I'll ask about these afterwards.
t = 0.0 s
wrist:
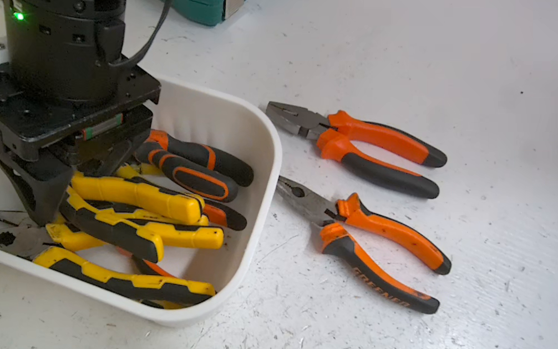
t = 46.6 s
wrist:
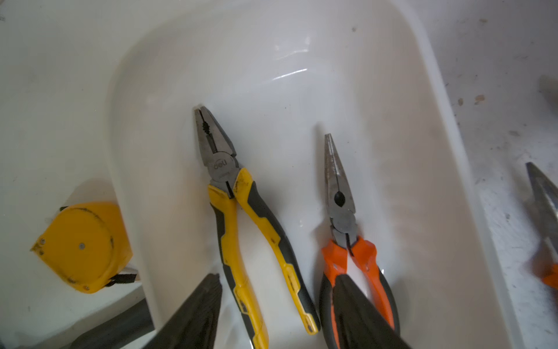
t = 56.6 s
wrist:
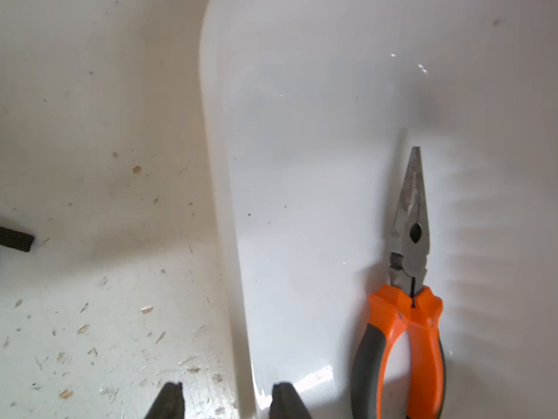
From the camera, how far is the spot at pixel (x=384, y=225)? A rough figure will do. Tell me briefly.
Depth: 7 in.

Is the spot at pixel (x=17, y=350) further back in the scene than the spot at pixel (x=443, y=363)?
Nope.

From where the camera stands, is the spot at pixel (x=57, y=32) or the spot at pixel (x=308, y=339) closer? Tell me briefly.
The spot at pixel (x=57, y=32), by the look of it.

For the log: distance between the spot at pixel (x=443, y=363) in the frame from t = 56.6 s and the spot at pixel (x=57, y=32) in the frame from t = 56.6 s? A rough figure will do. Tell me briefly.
Approximately 11 in.

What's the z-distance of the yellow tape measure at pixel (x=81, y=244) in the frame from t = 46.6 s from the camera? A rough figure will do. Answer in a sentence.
That's 6 in.

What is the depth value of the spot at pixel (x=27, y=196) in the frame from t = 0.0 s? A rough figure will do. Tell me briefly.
8 in, roughly.

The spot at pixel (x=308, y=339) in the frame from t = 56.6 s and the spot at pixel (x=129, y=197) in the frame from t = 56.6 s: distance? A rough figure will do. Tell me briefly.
5 in

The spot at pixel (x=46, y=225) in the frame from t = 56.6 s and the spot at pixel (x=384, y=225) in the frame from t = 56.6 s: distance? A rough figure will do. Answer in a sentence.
The distance is about 7 in.

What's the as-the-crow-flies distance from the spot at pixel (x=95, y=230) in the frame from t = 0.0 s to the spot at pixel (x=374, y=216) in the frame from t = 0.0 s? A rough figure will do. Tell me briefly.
Just about 8 in.

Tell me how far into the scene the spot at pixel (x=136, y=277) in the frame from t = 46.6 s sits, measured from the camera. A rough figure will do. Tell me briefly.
Depth: 6 in.

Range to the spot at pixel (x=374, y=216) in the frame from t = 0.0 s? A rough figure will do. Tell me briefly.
12 in.

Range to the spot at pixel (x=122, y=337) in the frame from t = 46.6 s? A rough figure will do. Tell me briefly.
Roughly 6 in from the viewpoint.

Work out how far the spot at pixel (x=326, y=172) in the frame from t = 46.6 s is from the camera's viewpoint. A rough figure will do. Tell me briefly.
Depth: 6 in.

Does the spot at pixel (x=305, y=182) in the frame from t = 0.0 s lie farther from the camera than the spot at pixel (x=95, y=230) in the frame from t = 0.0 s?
Yep.

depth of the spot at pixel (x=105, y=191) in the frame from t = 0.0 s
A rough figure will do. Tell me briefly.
Depth: 10 in.

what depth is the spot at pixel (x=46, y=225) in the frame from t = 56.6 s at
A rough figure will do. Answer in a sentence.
It's roughly 5 in from the lens.

